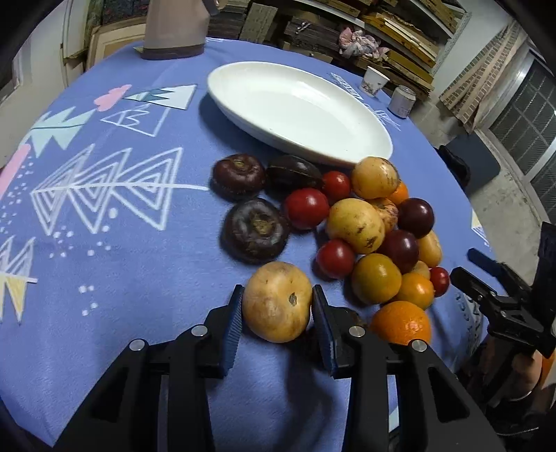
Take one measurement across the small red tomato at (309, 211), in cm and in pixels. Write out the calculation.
True size ≈ 2.9 cm
Edges: (293, 192), (319, 223)
Size in the image = sqrt((319 - 293)^2 + (223 - 192)^2) = 40 px
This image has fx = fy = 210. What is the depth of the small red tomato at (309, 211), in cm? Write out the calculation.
Distance from the camera = focal length * true size / size in the image = 210 * 2.9 / 40 = 15.2 cm
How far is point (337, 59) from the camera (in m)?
1.066
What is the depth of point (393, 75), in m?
1.040
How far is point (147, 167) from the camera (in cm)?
15.0
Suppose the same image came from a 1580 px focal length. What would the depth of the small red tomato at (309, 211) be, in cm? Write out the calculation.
Distance from the camera = focal length * true size / size in the image = 1580 * 2.9 / 40 = 114.5 cm
